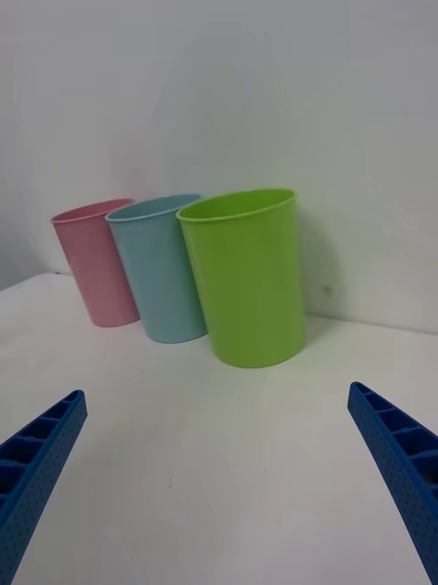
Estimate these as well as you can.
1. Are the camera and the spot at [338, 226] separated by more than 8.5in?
Yes.
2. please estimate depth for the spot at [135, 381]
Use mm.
539mm from the camera.
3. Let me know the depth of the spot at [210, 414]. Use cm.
Estimated at 44.8cm.
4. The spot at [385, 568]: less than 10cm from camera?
No.
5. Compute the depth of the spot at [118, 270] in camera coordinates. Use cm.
Maybe 66.4cm.
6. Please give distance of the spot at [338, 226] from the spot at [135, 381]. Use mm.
Straight line: 378mm.
